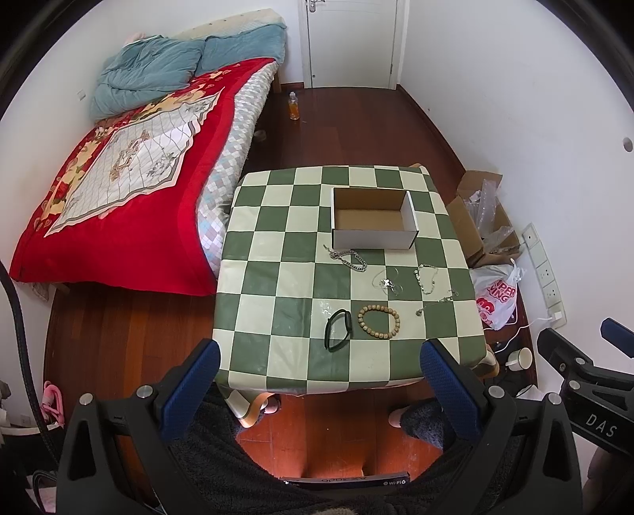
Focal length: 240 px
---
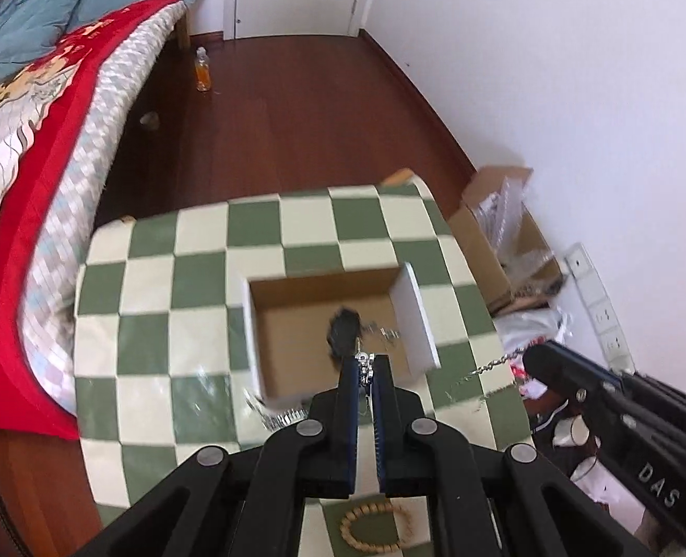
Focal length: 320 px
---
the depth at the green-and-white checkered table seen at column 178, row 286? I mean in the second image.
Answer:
36.5 centimeters.
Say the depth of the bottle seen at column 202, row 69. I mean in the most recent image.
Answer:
115.9 centimeters.
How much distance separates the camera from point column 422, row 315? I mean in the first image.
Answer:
44.9 centimeters.
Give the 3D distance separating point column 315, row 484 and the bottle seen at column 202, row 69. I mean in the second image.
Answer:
163.4 centimeters.
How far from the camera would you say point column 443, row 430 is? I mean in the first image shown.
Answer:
40.0 centimeters.
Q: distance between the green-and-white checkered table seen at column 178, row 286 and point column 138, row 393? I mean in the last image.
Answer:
14.2 centimeters.
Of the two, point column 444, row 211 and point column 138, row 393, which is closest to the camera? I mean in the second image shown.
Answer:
Point column 138, row 393.
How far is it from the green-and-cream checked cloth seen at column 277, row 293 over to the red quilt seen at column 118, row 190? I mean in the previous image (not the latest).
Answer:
75.7 centimeters.
